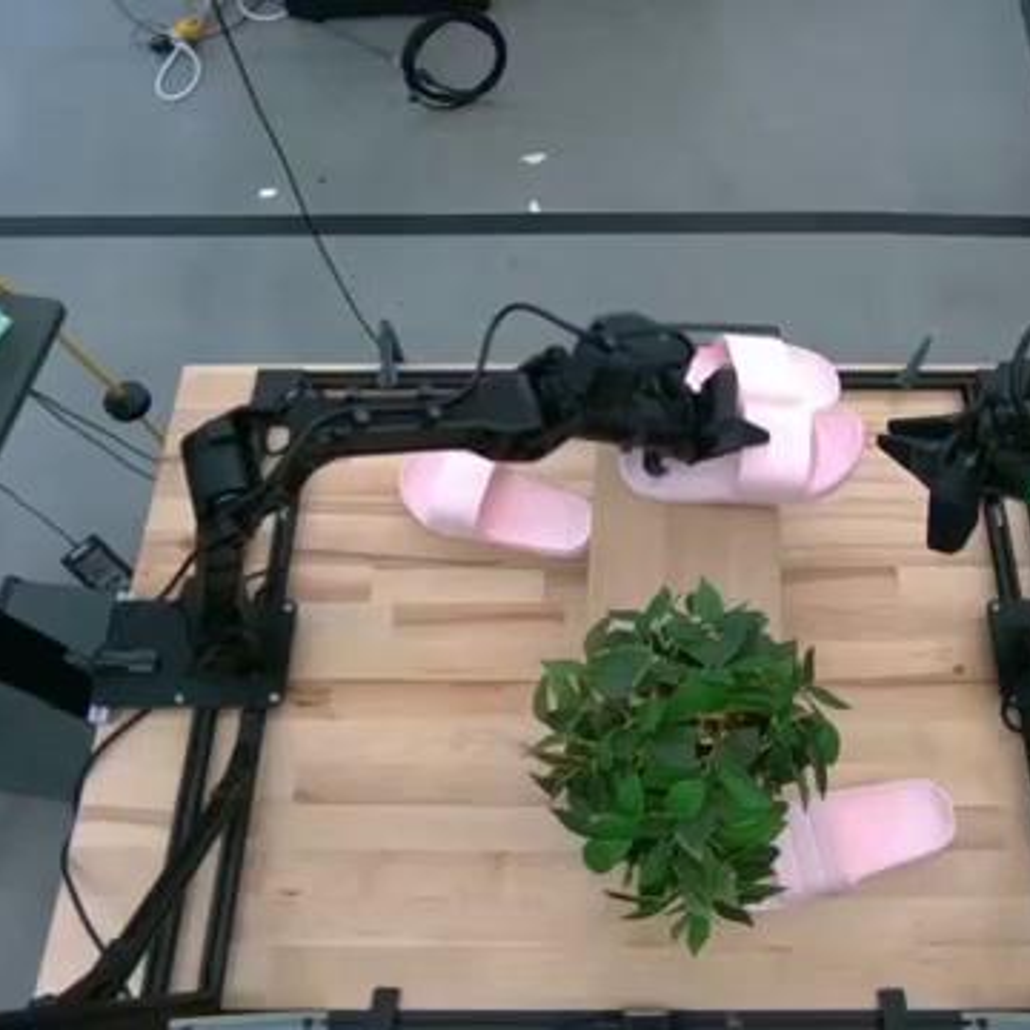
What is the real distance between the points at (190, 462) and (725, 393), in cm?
44.0
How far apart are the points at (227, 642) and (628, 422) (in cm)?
45.9
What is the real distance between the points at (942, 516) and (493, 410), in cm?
37.6
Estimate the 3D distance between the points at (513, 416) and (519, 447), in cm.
2.8
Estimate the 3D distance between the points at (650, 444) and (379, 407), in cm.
25.5
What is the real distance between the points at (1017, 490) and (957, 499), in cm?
7.3
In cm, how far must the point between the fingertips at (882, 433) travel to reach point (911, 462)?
4.2
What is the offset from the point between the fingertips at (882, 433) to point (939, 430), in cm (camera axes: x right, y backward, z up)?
4.3, 1.6, 0.1
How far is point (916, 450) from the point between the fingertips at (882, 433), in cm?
4.8
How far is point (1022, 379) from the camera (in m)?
0.643
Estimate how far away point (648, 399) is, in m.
0.846
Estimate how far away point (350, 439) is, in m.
0.718
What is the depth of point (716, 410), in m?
0.794
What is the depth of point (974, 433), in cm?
73.6
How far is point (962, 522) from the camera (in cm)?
65.5
